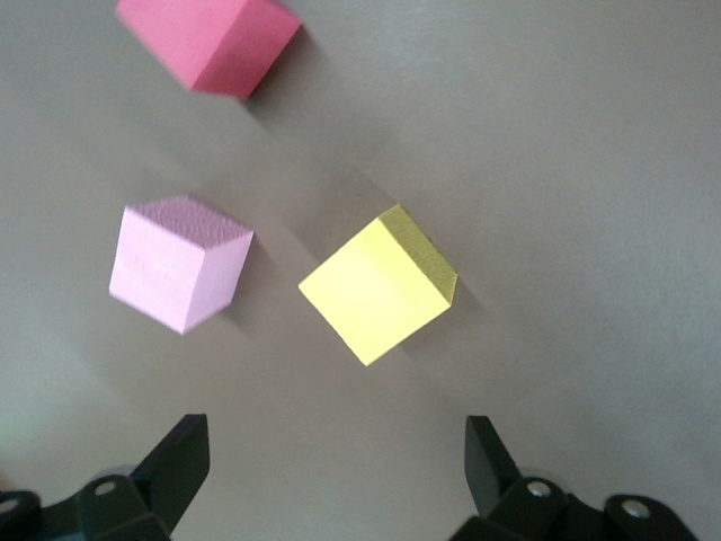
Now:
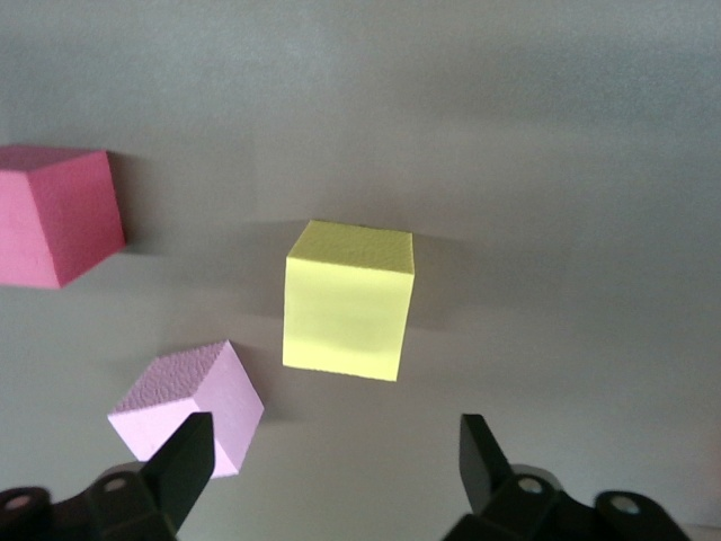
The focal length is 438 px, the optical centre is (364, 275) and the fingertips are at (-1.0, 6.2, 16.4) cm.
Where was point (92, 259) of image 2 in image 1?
[222, 88]
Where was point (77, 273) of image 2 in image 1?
[206, 89]
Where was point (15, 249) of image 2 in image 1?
[186, 33]
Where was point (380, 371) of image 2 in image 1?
[362, 349]
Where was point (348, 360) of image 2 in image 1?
[348, 323]
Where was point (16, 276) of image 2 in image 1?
[166, 53]
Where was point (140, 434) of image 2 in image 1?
[140, 243]
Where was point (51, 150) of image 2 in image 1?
out of view
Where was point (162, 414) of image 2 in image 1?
[171, 244]
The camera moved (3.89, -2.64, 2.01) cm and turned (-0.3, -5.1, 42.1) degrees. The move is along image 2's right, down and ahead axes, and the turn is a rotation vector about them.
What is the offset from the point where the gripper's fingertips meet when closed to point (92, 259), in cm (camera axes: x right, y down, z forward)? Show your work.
In image 1: (222, 88)
Lens distortion: small
Corrected for the turn = (222, 88) rotated by (0.3, 5.1, -42.1) degrees = (175, 217)
Shift in x = 175 - 92 = 83 px
Pixels from centre = 175 - 364 = -189 px
Depth = (focal length · move right - pixels from centre · move ahead) / shift = (438 · 3.89 - (-189) · 2.01) / 83 = (1703.82 - (-379.89)) / 83 = 2083.71 / 83 = 25.1 cm
Right of the camera = (x - centre x) · depth / focal length = (92 - 364) · 25.1 / 438 = -15.6 cm
Down from the camera = (y - centre y) · depth / focal length = (259 - 275) · 25.1 / 438 = -0.9 cm
From the fingertips = (right, down, depth) - fingertips = (-15.6, -0.9, 25.1) - (-1.0, 6.2, 16.4) = (-14.6, -7.1, 8.7) cm
Between the fingers? no
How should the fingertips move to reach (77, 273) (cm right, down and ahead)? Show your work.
In image 1: (206, 89)
Lens distortion: small
Corrected for the turn = (206, 89) rotated by (0.3, 5.1, -42.1) degrees = (165, 229)
Shift in x = 165 - 77 = 88 px
Pixels from centre = 165 - 364 = -199 px
Depth = (focal length · move right - pixels from centre · move ahead) / shift = (438 · 3.89 - (-199) · 2.01) / 88 = (1703.82 - (-399.99)) / 88 = 2103.81 / 88 = 23.9 cm
Right of the camera = (x - centre x) · depth / focal length = (77 - 364) · 23.9 / 438 = -15.7 cm
Down from the camera = (y - centre y) · depth / focal length = (273 - 275) · 23.9 / 438 = -0.1 cm
From the fingertips = (right, down, depth) - fingertips = (-15.7, -0.1, 23.9) - (-1.0, 6.2, 16.4) = (-14.7, -6.3, 7.5) cm
Between the fingers? no
